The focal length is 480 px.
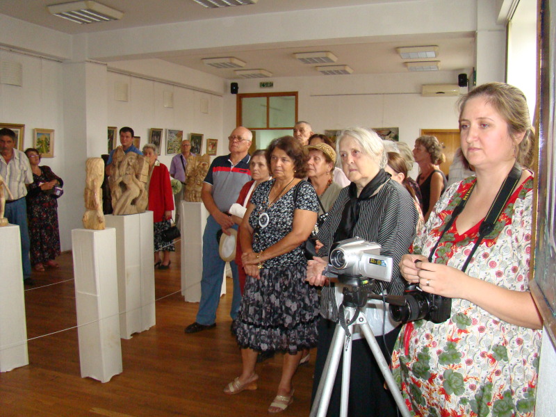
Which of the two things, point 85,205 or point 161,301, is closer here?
point 85,205

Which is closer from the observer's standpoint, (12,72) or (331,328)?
(331,328)

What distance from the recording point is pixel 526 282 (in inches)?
48.6

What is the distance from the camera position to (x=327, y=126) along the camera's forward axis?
452 inches

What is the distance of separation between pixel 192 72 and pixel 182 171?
2883 millimetres

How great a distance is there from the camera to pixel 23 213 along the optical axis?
559 cm

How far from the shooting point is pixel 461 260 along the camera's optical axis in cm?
133

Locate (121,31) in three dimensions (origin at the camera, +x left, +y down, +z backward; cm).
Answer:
(226, -256, -695)

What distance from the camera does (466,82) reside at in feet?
33.8

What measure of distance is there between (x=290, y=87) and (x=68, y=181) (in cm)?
591

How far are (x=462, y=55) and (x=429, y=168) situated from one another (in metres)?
5.47

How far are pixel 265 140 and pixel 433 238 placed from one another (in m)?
10.8

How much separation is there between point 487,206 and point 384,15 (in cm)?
476

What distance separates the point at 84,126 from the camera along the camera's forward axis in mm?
7410

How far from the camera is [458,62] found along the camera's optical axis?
964 centimetres

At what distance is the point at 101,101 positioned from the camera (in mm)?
7652

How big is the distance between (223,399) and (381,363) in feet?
5.87

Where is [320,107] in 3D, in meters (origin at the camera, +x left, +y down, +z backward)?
(-1.02, -2.41, -11.45)

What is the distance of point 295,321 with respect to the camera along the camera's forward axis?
2.82m

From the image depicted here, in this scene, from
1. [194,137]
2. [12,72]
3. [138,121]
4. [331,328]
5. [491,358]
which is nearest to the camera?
[491,358]

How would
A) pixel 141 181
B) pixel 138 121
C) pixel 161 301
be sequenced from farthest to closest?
pixel 138 121, pixel 161 301, pixel 141 181

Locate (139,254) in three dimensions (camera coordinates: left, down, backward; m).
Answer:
(1.17, 0.39, -4.06)

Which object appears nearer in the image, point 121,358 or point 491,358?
point 491,358
